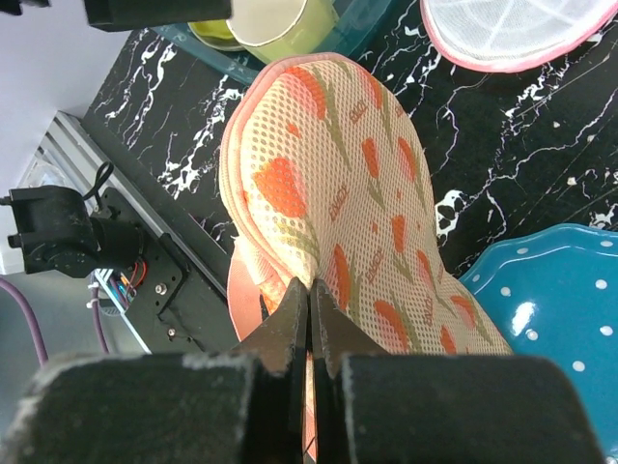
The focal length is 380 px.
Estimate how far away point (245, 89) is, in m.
0.45
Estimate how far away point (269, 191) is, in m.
0.13
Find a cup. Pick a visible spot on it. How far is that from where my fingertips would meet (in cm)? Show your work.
Where the fingertips would meet: at (308, 285), depth ≈ 14.9 cm
Cup: at (275, 29), depth ≈ 30.0 cm
Ahead = object depth − fingertip depth = 30.0 − 14.9 = 15.1 cm
Right of the fingertips ≈ -2.8 cm
Down from the fingertips ≈ -18.4 cm
Straight-line distance = √(ahead² + right² + down²) = √(15.1² + (-2.8)² + (-18.4)²) = 24.0 cm
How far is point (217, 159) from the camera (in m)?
0.46
